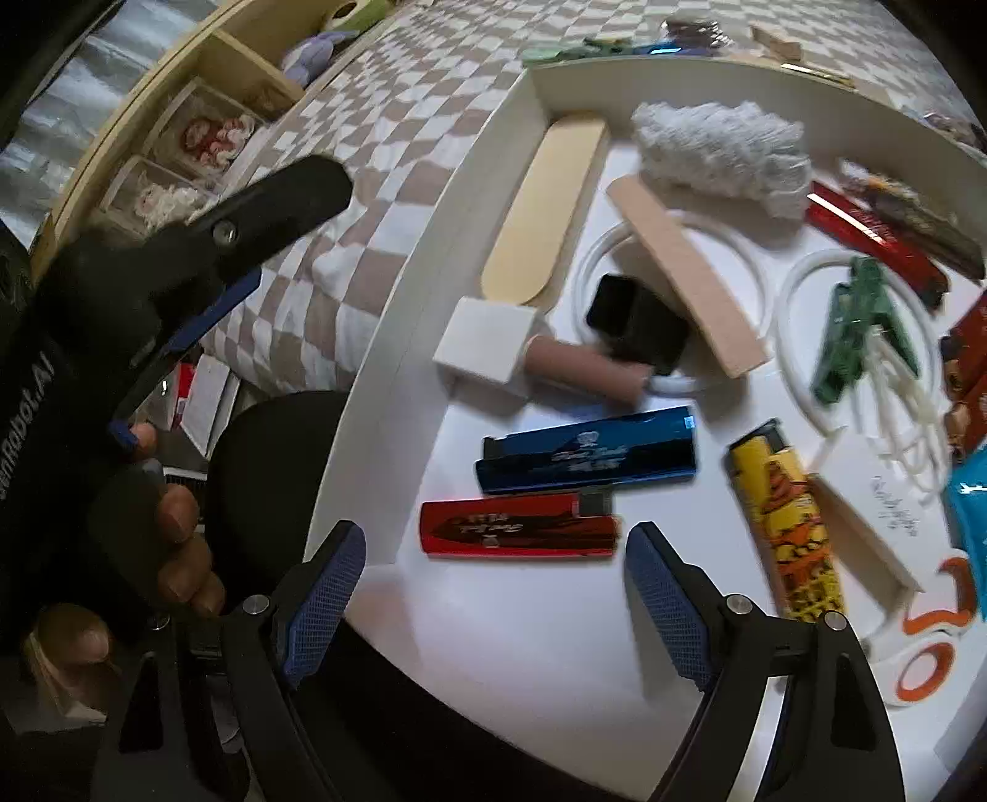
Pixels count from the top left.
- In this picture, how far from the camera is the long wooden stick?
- 17.2 cm
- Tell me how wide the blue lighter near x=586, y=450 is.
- 2.5 cm
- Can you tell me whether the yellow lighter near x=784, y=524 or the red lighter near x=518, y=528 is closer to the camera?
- The yellow lighter
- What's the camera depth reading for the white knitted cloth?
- 11.0 cm
